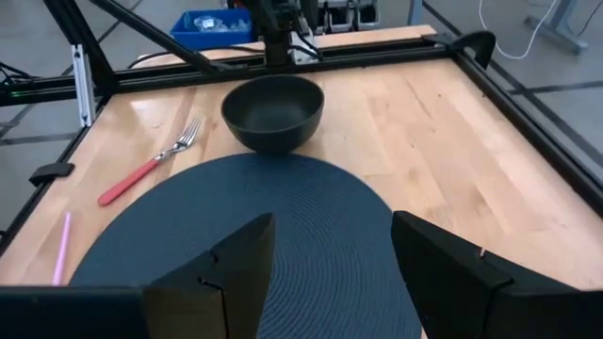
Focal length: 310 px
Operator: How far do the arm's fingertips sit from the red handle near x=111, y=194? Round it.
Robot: 43 centimetres.
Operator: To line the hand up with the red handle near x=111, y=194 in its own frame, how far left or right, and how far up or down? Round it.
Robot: 28 centimetres to the left; 13 centimetres down.
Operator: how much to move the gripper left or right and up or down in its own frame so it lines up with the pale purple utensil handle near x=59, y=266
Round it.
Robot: 30 centimetres to the left; 17 centimetres down.
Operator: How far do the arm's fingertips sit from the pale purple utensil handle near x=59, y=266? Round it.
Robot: 40 centimetres.
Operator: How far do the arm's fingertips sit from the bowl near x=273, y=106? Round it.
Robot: 42 centimetres.
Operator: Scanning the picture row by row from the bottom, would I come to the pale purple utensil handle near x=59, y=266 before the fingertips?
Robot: Yes.
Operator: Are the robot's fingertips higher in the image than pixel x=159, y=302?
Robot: Yes.
